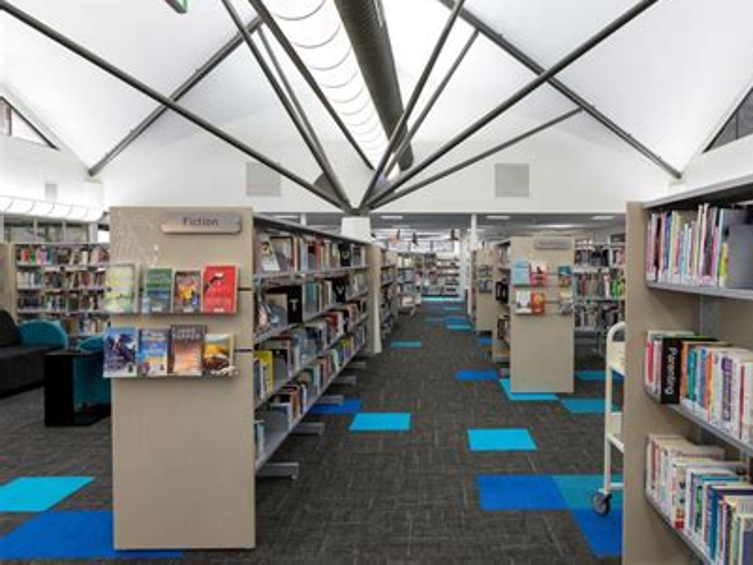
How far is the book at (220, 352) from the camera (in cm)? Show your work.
Edges: (218, 333), (218, 376)
Actual span: about 23.1 cm
Span in the image = 376 - 333 = 43 px
Focal length: about 550 px
Distance = focal length * actual span / span in the image = 550 * 23.1 / 43 = 295.5 cm
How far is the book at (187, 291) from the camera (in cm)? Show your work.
Edges: (187, 270), (187, 313)
Actual span: about 23.2 cm
Span in the image = 313 - 270 = 43 px
Distance = focal length * actual span / span in the image = 550 * 23.2 / 43 = 296.7 cm
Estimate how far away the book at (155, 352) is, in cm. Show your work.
Edges: (154, 328), (153, 377)
Actual span: about 26.4 cm
Span in the image = sqrt((154 - 153)^2 + (377 - 328)^2) = 49 px
Distance = focal length * actual span / span in the image = 550 * 26.4 / 49 = 296.3 cm
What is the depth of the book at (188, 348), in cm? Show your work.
Edges: (187, 324), (187, 376)
Actual span: about 28.1 cm
Span in the image = 376 - 324 = 52 px
Distance = focal length * actual span / span in the image = 550 * 28.1 / 52 = 297.2 cm
